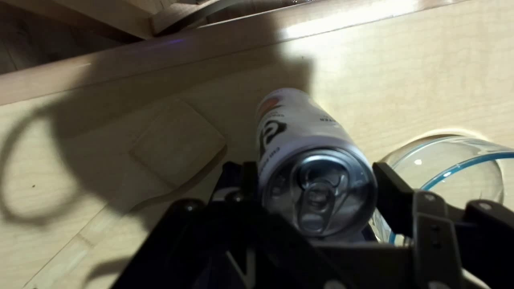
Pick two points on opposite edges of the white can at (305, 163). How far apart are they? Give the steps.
Real size: about 5.4 cm
Opposite edges: (257, 163), (369, 163)
Size in pixels = 369 - 257 = 112 px
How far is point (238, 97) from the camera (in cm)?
26.7
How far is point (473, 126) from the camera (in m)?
0.279
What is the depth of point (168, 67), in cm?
26.0
